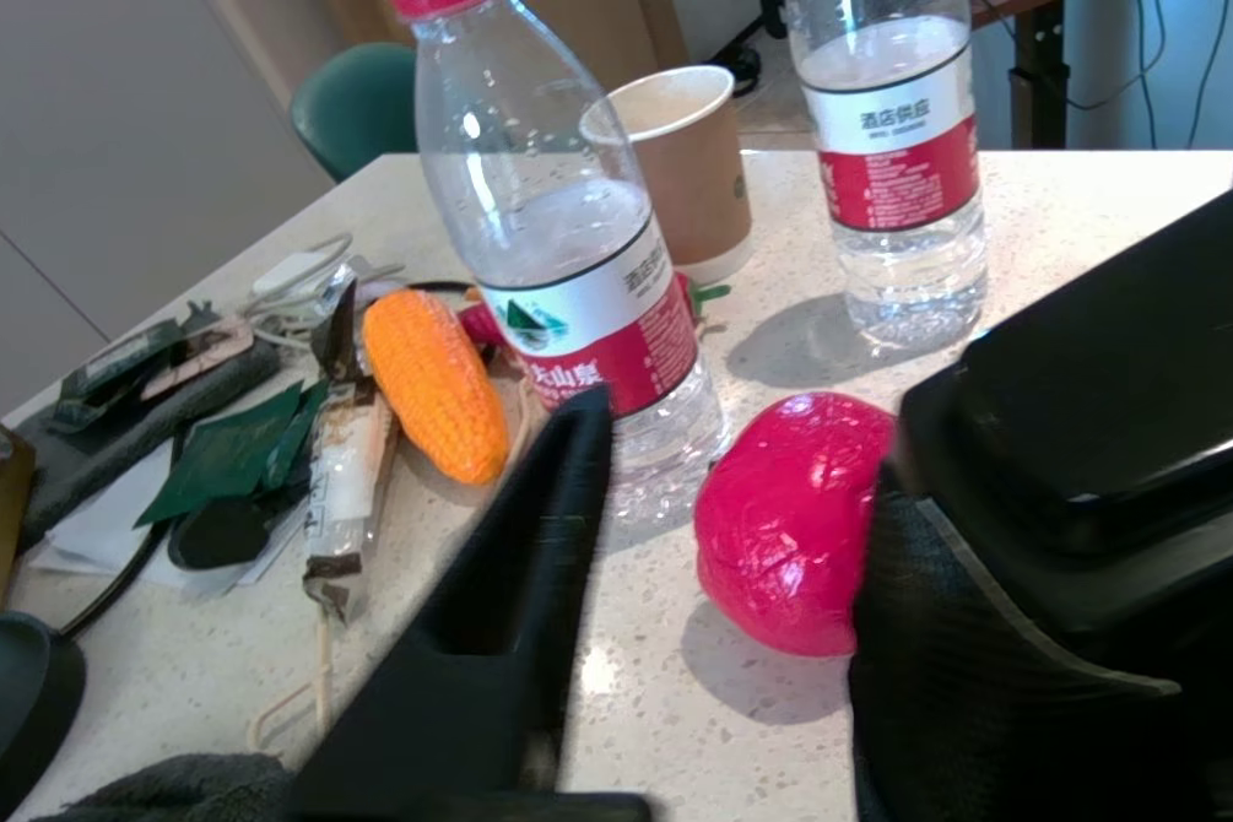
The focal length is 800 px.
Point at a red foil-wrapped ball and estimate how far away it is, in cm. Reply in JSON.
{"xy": [793, 523], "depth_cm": 22.1}
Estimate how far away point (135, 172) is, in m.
1.450
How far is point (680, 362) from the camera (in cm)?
28.0
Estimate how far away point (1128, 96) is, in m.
1.465
